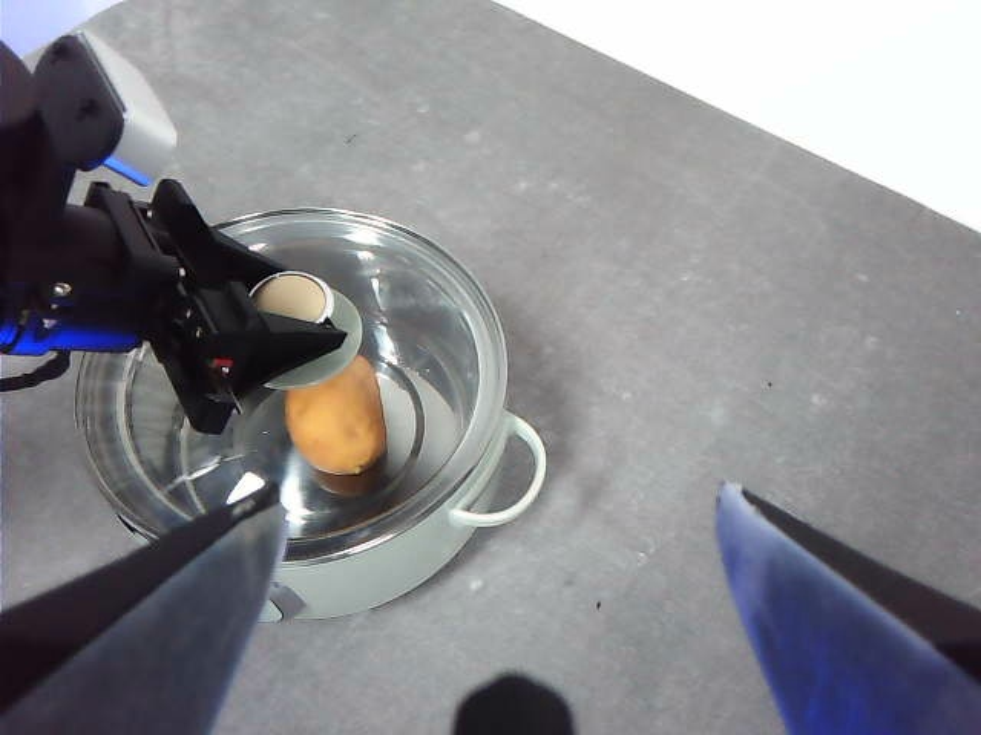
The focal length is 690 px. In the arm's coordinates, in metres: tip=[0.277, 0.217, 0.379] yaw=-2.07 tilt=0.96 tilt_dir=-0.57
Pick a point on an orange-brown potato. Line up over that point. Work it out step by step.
Orange-brown potato: at (334, 420)
Going straight down, the gripper lands at: (434, 726)
Offset right in the picture ≈ -0.075 m
Offset up in the picture ≈ 0.152 m
Picture right, in the arm's axes = (cos(yaw), sin(yaw)) = (cos(-2.07), sin(-2.07)) = (-0.479, -0.878)
Picture up, in the arm's axes = (-sin(yaw), cos(yaw)) = (0.878, -0.479)
Move = offset right × picture right + offset up × picture up = -0.075 × (-0.479, -0.878) + 0.152 × (0.878, -0.479) = (0.169, -0.007) m
Target = tip + move = (0.277, 0.217) + (0.169, -0.007) = (0.446, 0.210) m
Distance to move = √(0.169² + (-0.007)²) = 0.169 m
Lined up before moving (within 0.02 m)? 0.169 ≥ 0.02, so no
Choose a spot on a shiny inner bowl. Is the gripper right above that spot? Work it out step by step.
Shiny inner bowl: at (431, 340)
Going straight down, the gripper lands at: (434, 726)
Offset right in the picture ≈ -0.021 m
Offset up in the picture ≈ 0.224 m
Picture right, in the arm's axes = (cos(yaw), sin(yaw)) = (cos(-2.07), sin(-2.07)) = (-0.479, -0.878)
Picture up, in the arm's axes = (-sin(yaw), cos(yaw)) = (0.878, -0.479)
Move = offset right × picture right + offset up × picture up = -0.021 × (-0.479, -0.878) + 0.224 × (0.878, -0.479) = (0.207, -0.089) m
Target = tip + move = (0.277, 0.217) + (0.207, -0.089) = (0.484, 0.128) m
Distance to move = √(0.207² + (-0.089)²) = 0.225 m
Lined up (within 0.02 m)? 0.225 ≥ 0.02, so no
